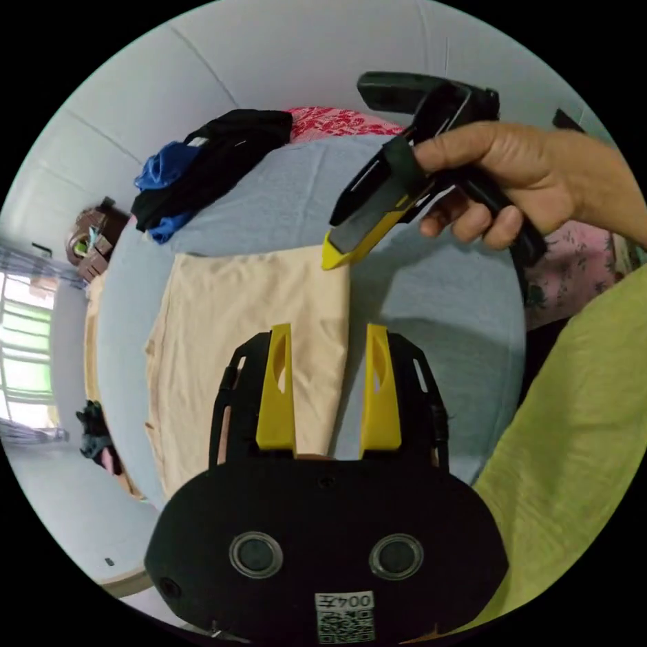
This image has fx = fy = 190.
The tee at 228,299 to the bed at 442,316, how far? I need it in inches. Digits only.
12.7
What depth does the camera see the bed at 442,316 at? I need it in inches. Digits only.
8.4
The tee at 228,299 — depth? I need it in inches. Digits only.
12.0
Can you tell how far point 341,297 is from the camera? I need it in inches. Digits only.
9.7
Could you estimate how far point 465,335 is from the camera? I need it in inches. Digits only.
7.9
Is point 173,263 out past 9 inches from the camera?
yep
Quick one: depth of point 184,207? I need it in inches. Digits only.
15.7
